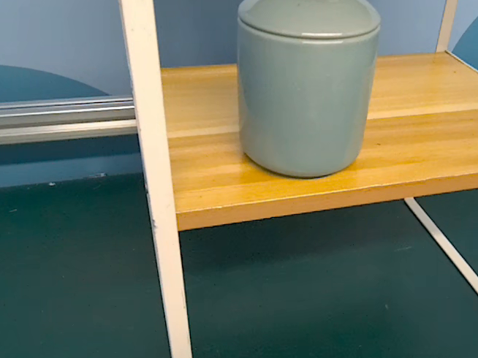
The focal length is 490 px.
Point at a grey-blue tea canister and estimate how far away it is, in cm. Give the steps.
Location: (309, 27)
Opposite edges: (238, 72), (373, 72)
Apparent size = 373 - 238 = 135 px
Actual size ≈ 6.8 cm
Distance = focal length · actual size / apparent size = 490 · 6.8 / 135 = 24.7 cm
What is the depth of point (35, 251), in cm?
43.8
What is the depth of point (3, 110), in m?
0.491
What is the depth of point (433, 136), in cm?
31.2
